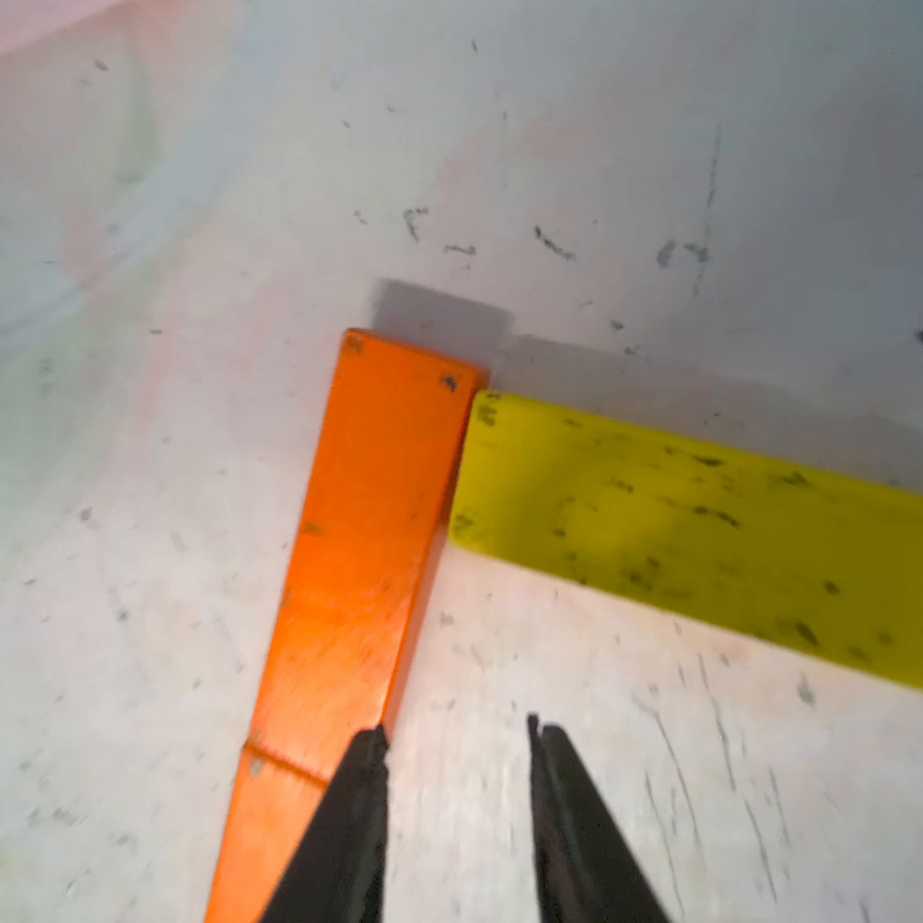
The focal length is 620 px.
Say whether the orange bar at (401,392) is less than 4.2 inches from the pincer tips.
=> yep
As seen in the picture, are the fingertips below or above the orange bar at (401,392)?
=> below
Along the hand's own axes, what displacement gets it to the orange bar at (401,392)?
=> left: 0.4 inches / up: 1.3 inches / forward: 1.9 inches
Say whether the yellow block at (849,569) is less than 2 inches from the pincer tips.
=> nope
